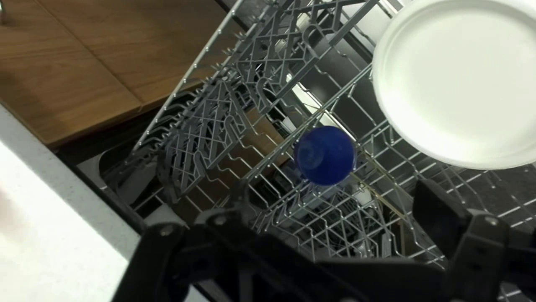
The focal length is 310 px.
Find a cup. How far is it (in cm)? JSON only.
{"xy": [325, 156], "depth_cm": 40.7}
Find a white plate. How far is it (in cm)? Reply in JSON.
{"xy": [456, 84], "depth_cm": 29.8}
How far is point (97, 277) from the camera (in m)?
0.330
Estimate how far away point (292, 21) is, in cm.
31.8
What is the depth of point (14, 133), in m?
0.307
